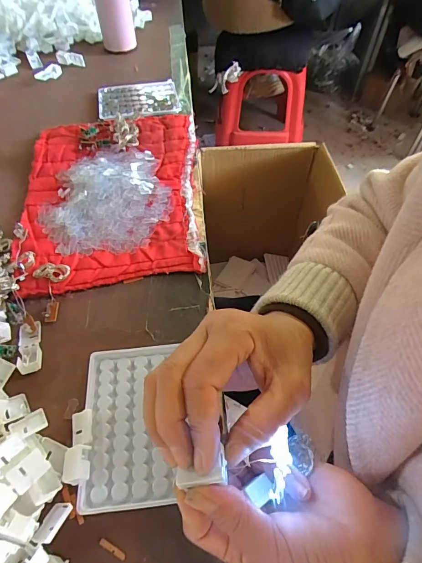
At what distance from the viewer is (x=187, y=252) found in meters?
0.406

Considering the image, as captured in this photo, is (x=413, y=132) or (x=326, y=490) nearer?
(x=326, y=490)

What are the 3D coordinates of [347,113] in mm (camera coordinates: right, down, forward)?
(722, -889, 1875)

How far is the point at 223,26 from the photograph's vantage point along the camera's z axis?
1436mm

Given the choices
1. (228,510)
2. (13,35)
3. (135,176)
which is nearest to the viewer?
(228,510)

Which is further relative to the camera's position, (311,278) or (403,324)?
(311,278)

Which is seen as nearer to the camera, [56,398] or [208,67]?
[56,398]

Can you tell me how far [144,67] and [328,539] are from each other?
0.775 meters

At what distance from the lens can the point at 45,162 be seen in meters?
0.490

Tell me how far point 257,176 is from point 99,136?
51.0 cm

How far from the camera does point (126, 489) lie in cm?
27.7

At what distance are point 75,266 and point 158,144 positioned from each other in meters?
0.239

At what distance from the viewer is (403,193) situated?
30.5 centimetres

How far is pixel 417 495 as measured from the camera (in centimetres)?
20.4

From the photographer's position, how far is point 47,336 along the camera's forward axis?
0.353 metres

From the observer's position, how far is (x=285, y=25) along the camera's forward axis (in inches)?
47.71

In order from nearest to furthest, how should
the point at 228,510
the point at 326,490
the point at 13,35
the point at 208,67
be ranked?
the point at 228,510
the point at 326,490
the point at 13,35
the point at 208,67

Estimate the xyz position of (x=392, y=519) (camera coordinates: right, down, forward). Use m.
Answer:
(0.106, 0.139, 0.207)

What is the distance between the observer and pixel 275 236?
44.38 inches

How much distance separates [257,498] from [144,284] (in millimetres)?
241

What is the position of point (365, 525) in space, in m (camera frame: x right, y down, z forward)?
(0.085, 0.135, 0.195)

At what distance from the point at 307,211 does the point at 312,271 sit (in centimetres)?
82.6

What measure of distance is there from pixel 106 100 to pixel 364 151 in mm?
1458
